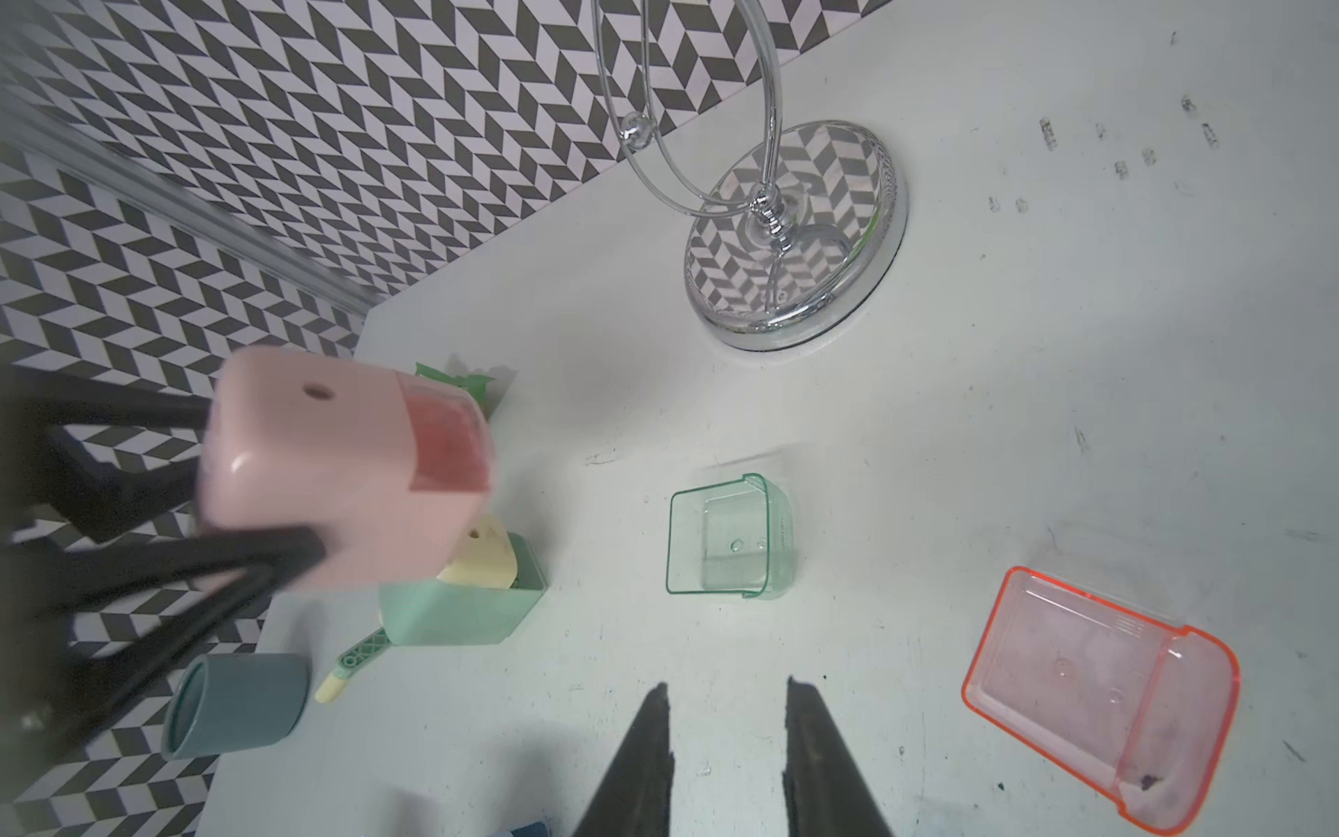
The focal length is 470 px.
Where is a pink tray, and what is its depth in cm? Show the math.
Position in the image: (1113, 690)
Opposite edges: (1071, 773), (1134, 611)
Apparent size = sqrt((1134 - 1071)^2 + (773 - 611)^2) = 174 px
Real size: about 5.7 cm
Distance = focal length * real size / apparent size = 470 * 5.7 / 174 = 15.4 cm
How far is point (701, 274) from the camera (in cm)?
31.2
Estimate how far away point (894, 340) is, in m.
0.24
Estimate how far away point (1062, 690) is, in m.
0.17
